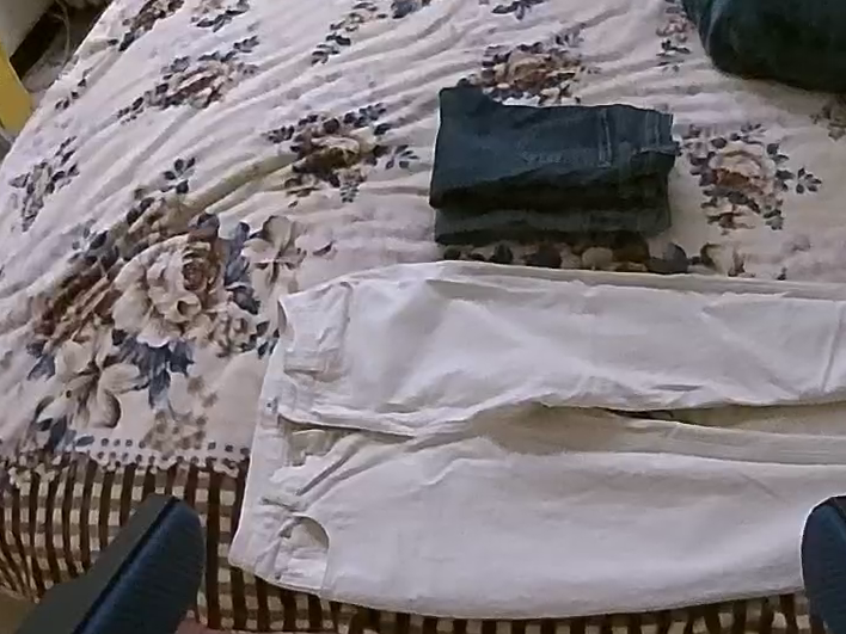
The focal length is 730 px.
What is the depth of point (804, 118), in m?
1.149
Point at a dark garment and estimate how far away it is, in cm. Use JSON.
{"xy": [516, 172], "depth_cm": 90.9}
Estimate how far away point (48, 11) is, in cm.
233.5
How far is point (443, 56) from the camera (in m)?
1.255
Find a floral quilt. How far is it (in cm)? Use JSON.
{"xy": [231, 145], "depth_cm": 112.2}
